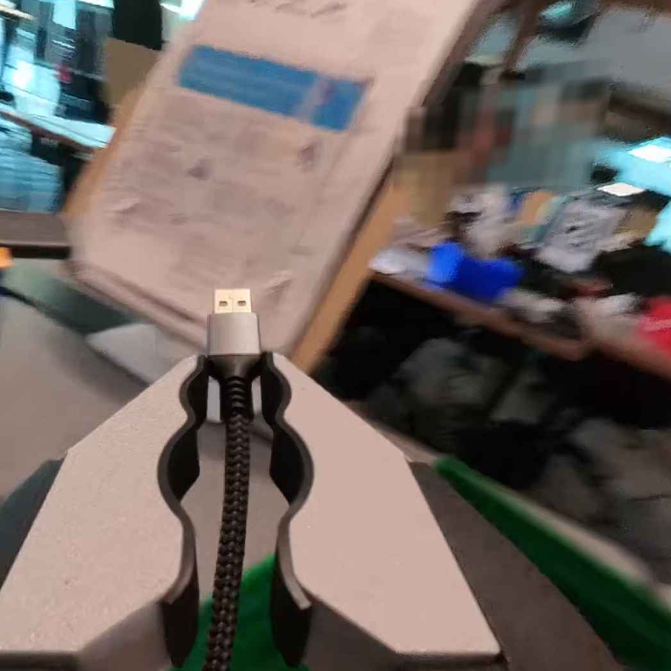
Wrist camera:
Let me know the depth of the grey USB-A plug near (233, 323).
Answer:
0.15 metres
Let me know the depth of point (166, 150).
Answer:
0.56 metres
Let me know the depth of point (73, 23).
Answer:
2.66 metres
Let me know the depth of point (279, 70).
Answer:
0.56 metres
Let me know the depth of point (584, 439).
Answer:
3.13 metres
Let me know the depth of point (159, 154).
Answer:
0.56 metres
